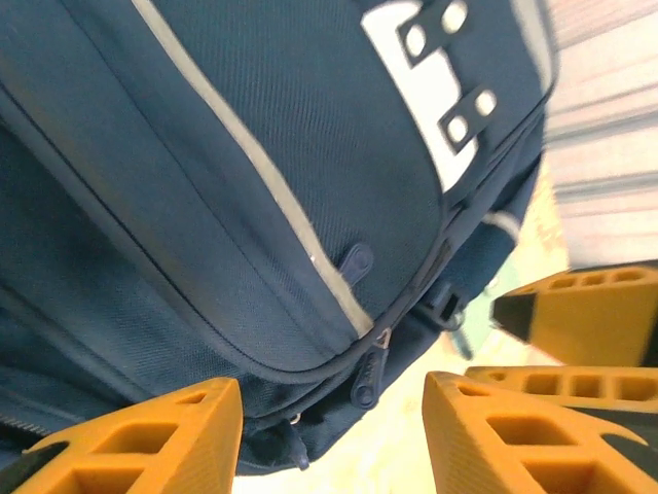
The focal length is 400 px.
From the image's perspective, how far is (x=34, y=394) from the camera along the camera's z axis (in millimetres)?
115

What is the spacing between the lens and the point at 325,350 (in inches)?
6.29

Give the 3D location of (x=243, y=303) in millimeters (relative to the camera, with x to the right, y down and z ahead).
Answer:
(-28, 20, 138)

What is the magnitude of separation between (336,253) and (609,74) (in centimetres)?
47.4

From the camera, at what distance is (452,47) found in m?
0.232

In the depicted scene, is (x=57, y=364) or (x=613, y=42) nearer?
(x=57, y=364)

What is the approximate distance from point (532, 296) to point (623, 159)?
0.420 meters

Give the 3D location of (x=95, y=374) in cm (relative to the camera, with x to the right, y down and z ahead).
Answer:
(-7.1, 4.0, 12.2)

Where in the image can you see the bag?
(205, 184)

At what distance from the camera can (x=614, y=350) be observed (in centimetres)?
16.5

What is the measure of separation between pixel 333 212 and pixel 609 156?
47.5 centimetres

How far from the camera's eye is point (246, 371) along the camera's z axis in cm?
14.5

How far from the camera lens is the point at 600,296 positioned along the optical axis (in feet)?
0.528

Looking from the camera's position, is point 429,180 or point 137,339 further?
point 429,180

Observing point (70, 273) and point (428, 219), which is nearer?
point (70, 273)

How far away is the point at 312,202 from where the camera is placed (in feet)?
0.531

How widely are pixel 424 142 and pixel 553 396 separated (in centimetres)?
13.8

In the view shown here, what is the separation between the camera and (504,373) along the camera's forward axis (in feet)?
0.430
